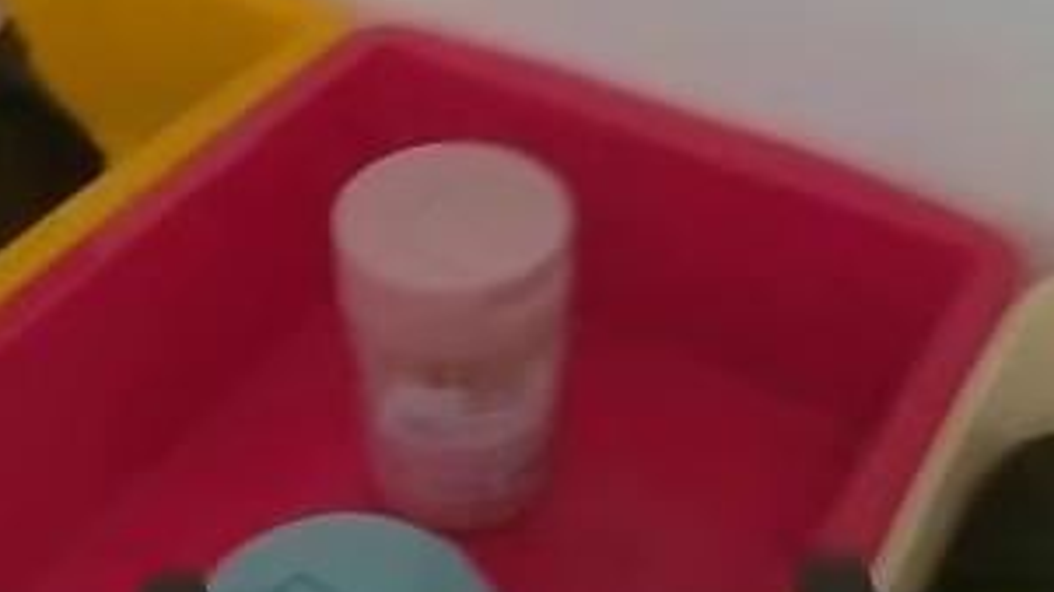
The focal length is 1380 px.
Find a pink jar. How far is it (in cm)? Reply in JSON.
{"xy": [453, 232], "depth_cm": 28.5}
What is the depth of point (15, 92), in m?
0.350
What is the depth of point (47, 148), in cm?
36.0
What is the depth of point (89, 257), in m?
0.301
